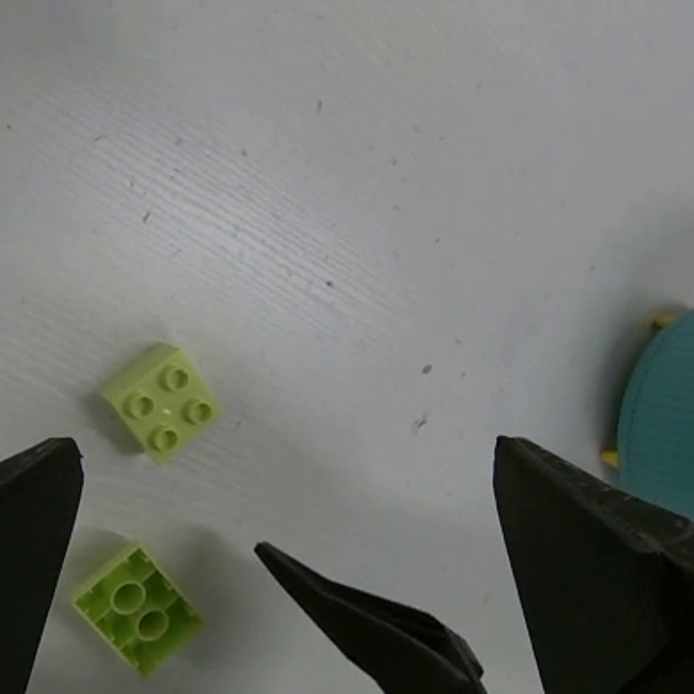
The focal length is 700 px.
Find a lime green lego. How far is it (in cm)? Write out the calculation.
Location: (136, 607)
Edge pixels: (105, 639), (170, 582)
Size in the image = √((170 − 105)² + (639 − 582)²) = 86 px
True size ≈ 3.1 cm
Distance from the camera = focal length × true size ÷ size in the image = 700 × 3.1 ÷ 86 = 25.2 cm
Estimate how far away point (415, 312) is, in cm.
33.0
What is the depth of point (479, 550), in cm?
38.1
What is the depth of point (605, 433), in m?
0.420
